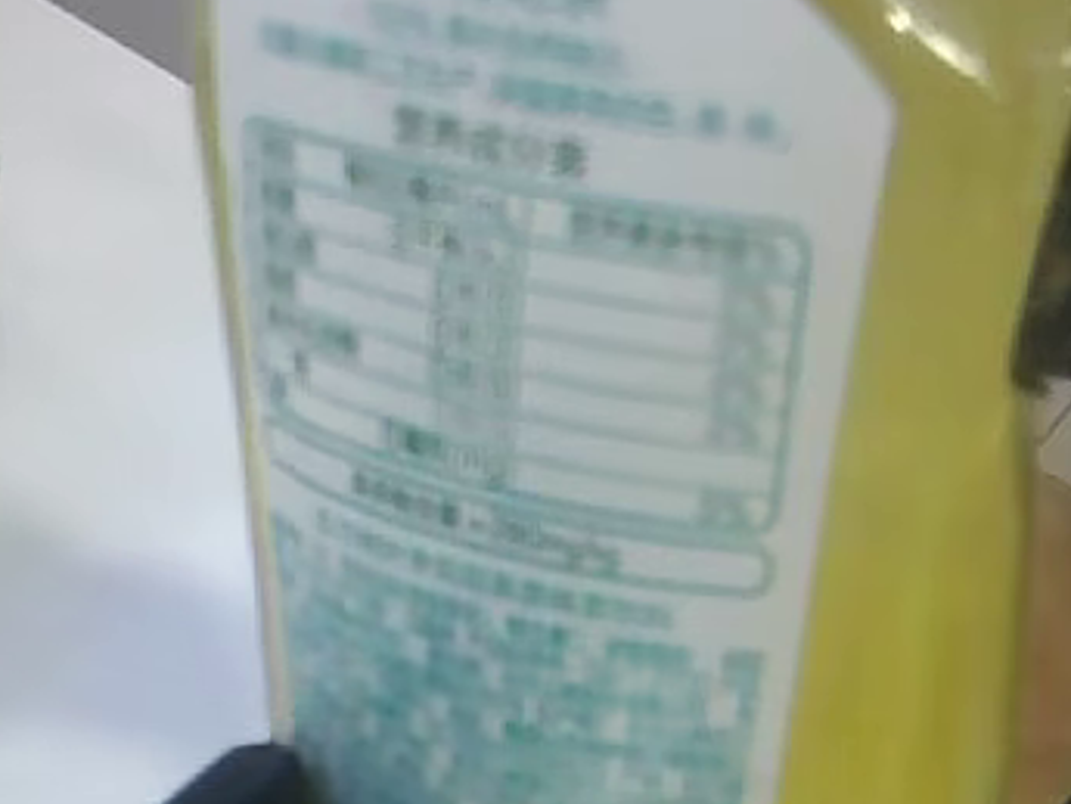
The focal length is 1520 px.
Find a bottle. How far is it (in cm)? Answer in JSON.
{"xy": [647, 79], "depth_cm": 8.2}
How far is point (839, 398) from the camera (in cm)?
9.0
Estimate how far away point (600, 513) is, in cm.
9.3
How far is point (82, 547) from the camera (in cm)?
48.1
